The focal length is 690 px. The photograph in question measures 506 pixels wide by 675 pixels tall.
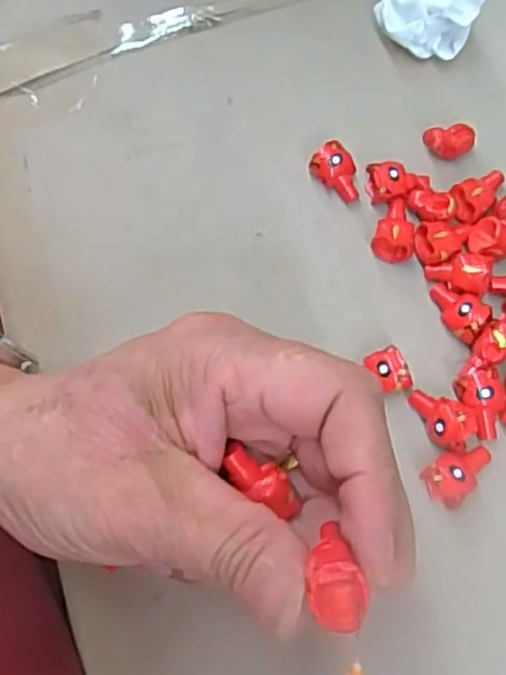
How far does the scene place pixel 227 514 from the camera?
0.592 feet

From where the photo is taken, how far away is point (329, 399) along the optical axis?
0.17 meters

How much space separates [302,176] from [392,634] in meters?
0.18

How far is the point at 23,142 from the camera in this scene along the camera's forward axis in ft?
1.04

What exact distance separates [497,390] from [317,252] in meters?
0.09

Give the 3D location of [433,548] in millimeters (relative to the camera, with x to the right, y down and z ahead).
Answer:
(65, 75, 255)

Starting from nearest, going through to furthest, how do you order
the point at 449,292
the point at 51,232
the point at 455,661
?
the point at 455,661 → the point at 449,292 → the point at 51,232

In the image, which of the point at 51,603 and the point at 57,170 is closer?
the point at 51,603

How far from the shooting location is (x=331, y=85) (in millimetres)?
306

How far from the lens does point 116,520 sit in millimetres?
175

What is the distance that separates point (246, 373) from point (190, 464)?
0.03 meters

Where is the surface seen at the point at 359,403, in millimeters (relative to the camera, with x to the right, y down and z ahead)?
(26, 16, 168)

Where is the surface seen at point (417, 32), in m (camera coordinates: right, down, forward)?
(0.073, -0.135, 0.292)

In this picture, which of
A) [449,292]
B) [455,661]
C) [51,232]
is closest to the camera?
[455,661]

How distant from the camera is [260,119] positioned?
0.31 m

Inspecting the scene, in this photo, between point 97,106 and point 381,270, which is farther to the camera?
point 97,106

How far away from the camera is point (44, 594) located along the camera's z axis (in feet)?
0.87

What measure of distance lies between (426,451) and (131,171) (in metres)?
0.17

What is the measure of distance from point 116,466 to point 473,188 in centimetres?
18.2

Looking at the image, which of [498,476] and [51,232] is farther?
[51,232]

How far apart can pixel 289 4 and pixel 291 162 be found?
0.09m

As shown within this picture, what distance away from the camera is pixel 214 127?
0.30 metres

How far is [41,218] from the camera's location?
30.5 cm
